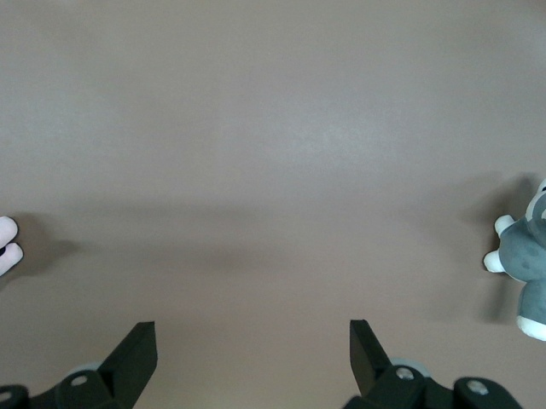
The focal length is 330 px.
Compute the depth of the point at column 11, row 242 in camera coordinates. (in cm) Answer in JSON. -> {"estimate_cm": 62.4}
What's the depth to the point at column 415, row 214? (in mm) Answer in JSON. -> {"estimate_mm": 626}
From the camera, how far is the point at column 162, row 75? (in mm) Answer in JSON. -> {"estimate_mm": 595}
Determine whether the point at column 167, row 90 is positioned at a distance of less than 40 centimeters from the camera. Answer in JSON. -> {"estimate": false}
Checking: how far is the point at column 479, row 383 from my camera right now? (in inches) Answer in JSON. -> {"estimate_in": 3.8}
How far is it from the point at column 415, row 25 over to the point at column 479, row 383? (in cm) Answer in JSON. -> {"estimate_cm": 64.7}
